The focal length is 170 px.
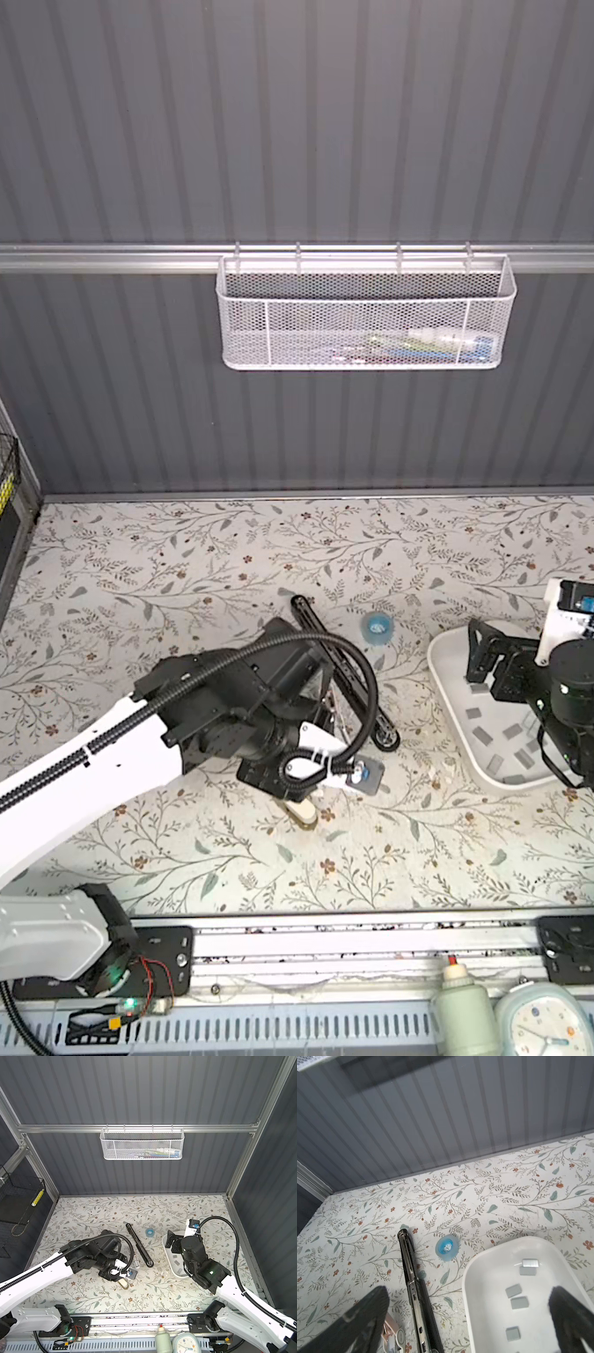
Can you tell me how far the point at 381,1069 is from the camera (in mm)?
459

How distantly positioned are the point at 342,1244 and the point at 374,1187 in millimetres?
230

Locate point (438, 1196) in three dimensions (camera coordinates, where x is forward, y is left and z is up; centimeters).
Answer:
(52.7, 1.8, 2.3)

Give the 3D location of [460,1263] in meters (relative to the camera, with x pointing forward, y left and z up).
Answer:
(0.365, -0.036, -0.121)

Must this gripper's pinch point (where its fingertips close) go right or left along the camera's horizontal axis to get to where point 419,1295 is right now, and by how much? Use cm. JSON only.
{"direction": "left", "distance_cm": 6.0}

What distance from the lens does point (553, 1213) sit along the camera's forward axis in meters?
0.341

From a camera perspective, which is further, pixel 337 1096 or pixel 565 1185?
pixel 337 1096

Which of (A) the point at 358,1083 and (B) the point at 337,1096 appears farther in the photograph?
(B) the point at 337,1096

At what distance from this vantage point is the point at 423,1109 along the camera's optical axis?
1.688 feet

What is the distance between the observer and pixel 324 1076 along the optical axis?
50.0 cm

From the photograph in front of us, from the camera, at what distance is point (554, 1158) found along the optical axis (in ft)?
1.418

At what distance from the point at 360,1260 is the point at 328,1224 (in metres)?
0.266

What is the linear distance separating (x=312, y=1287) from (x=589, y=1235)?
2.220ft

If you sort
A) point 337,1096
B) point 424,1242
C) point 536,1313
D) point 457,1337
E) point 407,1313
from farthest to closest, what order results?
point 337,1096, point 424,1242, point 407,1313, point 457,1337, point 536,1313

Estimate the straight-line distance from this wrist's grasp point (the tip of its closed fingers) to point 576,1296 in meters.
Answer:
0.218

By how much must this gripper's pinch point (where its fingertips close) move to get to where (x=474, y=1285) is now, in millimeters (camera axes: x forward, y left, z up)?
(191, -38, -81)

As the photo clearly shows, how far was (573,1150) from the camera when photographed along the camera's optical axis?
0.420 metres

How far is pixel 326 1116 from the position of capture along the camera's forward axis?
587 millimetres

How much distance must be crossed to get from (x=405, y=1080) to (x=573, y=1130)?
521 mm

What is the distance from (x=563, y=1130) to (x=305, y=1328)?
2.762 ft

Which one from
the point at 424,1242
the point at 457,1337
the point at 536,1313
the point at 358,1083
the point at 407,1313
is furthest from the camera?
the point at 358,1083

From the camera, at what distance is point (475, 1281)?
29.0 centimetres

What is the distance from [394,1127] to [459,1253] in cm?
44.0

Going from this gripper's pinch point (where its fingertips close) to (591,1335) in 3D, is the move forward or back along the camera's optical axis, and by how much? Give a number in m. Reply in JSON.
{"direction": "back", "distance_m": 0.038}

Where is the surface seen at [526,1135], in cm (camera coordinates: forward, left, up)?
(51.5, -27.0, 21.5)

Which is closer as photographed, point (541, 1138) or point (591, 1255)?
point (591, 1255)

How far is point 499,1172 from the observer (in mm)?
484
